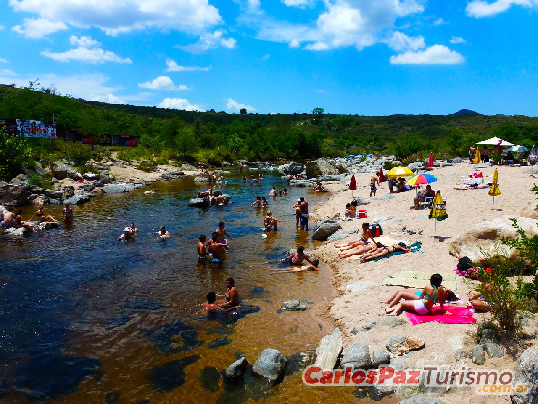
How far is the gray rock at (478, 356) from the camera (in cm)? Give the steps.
Opposite edges: (478, 344), (478, 364)
Real span ~ 34.7 cm
Span in pixels = 364 - 344 = 20 px
Focal length ~ 330 px
Distance from the camera = focal length * real span / span in pixels = 330 * 34.7 / 20 = 572.6 cm
